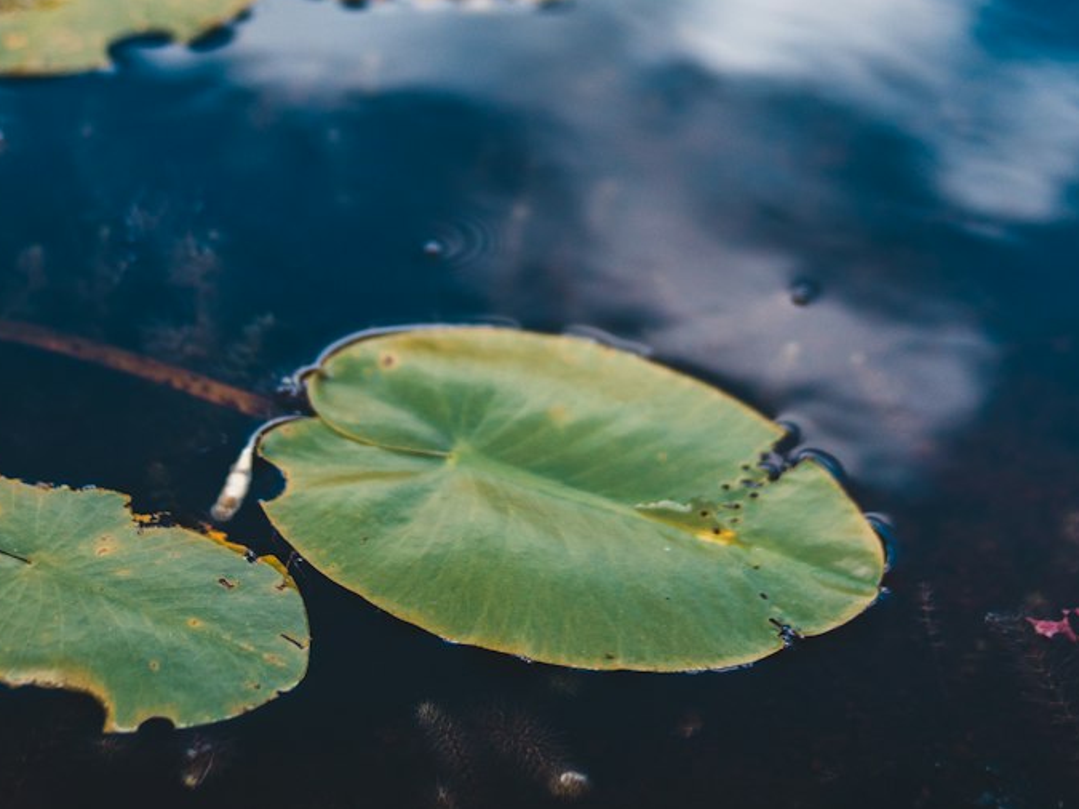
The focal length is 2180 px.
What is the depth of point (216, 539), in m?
0.651
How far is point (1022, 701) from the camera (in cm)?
65.1
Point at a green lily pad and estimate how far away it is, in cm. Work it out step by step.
Location: (561, 502)
Edge pixels: (266, 435), (876, 576)
Apparent span = sqrt((876 - 266)^2 + (576 - 435)^2) = 626 px
Real span: about 19.0 cm
Depth = focal length * real span / apparent span = 2180 * 19.0 / 626 = 66.2 cm
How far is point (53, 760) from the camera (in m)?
0.618
